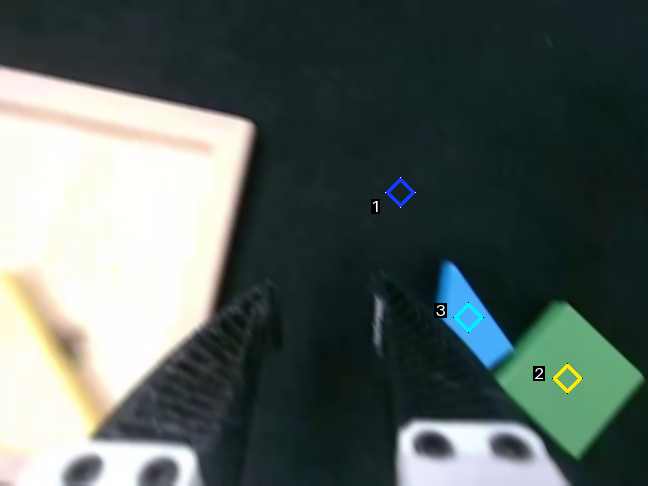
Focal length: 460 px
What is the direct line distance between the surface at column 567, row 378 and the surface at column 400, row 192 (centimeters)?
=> 8.0cm.
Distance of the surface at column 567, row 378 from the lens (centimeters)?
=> 14.8cm.
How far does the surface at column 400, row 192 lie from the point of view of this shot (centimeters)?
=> 16.0cm.
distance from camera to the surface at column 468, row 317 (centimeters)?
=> 14.9cm.
